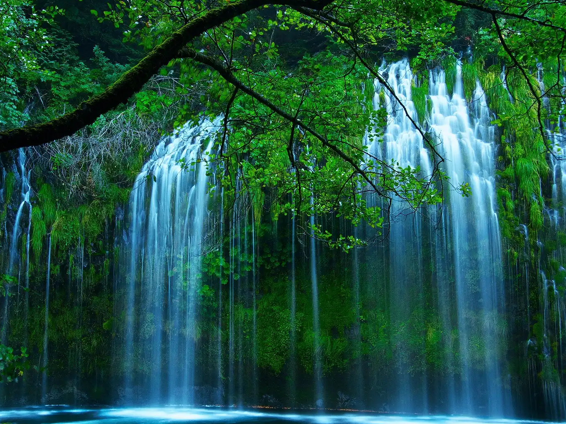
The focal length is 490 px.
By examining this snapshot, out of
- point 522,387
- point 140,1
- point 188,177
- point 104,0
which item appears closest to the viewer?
point 140,1

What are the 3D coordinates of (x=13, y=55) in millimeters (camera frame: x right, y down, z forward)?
(-2879, -1666, 5218)

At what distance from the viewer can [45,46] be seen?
21.2 feet

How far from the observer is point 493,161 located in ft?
33.3

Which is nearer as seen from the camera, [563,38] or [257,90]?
[563,38]

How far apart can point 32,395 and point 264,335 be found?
16.9 ft

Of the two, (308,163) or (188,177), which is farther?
(188,177)

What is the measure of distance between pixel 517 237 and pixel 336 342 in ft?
13.6

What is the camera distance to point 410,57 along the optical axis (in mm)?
13047

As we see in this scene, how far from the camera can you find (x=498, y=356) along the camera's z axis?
9382mm

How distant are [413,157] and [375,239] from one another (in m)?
1.99

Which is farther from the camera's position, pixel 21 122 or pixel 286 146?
pixel 21 122

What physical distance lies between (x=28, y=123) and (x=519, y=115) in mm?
11562

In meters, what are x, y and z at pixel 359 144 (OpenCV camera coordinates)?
(1.57, -1.38, 10.13)

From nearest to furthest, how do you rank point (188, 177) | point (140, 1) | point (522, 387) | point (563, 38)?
point (563, 38) < point (140, 1) < point (522, 387) < point (188, 177)

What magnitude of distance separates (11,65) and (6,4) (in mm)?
4928

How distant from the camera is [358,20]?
11.4 feet

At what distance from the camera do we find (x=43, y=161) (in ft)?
37.6

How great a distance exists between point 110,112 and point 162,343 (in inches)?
251

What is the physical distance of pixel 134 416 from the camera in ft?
31.0

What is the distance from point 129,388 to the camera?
1065cm

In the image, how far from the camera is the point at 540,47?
3.15 metres

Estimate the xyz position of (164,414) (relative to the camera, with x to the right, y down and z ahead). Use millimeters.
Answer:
(-2323, 3953, 9605)
